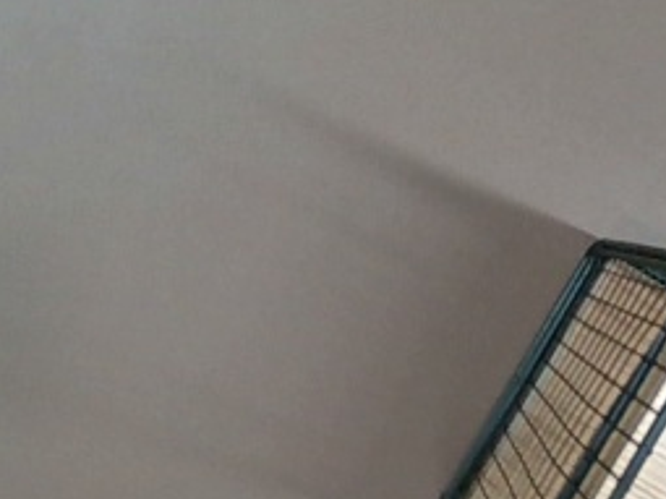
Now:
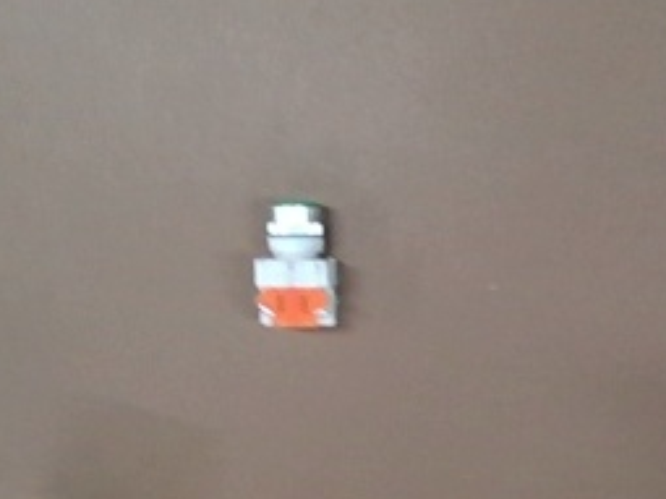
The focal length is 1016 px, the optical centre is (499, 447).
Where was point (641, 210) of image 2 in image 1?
[32, 28]
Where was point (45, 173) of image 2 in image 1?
out of view
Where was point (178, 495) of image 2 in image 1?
out of view
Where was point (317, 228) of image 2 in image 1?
out of view
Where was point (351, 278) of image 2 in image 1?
out of view
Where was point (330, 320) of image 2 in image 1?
out of view
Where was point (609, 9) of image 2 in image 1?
out of view
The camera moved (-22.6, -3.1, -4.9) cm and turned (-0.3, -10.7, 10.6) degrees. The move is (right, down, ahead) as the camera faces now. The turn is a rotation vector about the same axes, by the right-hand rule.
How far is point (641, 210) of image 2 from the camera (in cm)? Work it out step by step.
Match in image 1: (32, 28)
Lens distortion: small
With the camera's turn undone = (32, 28) rotated by (0.3, 10.7, -10.6) degrees = (181, 121)
Disparity in x = 181 - 641 = -460 px
Pixels from centre = 181 - 499 = -318 px
Depth = (focal length * move right - pixels from centre * move ahead) / disparity = (1016 * (-22.6) - (-318) * (-4.9)) / (-460) = (-22961.6 - 1558.2) / (-460) = -24519.8 / (-460) = 53.3 cm
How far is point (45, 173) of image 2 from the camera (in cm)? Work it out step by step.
Match in image 1: out of view, so can't triangulate
Depth by eye ≈ 52.6 cm
